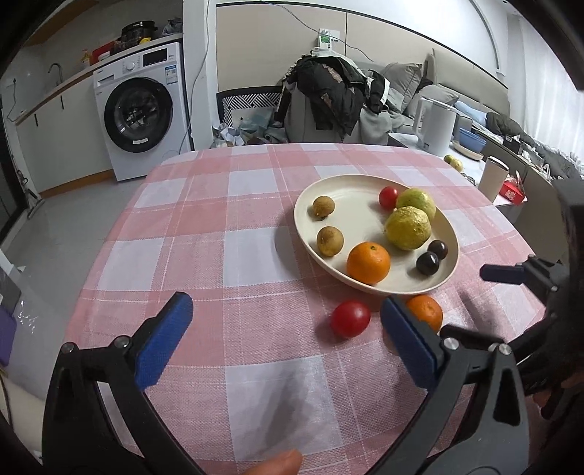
(1) In this photo, which way must the red tomato at pixel (349, 319) travel vertically to reach the small brown fruit at pixel (329, 238): up or down?
Solution: up
(2) Suppose the fingers open to 2 centimeters. Is the small brown fruit at pixel (329, 238) too wide to slip between them? (Y/N)
Solution: Y
(3) The location of the orange at pixel (368, 261): how do I move the small brown fruit at pixel (329, 238) there, using the camera's left/right, up/down and forward/back? In centimeters, please. A rough figure will do.
Solution: right: 3 centimeters; down: 2 centimeters; back: 4 centimeters
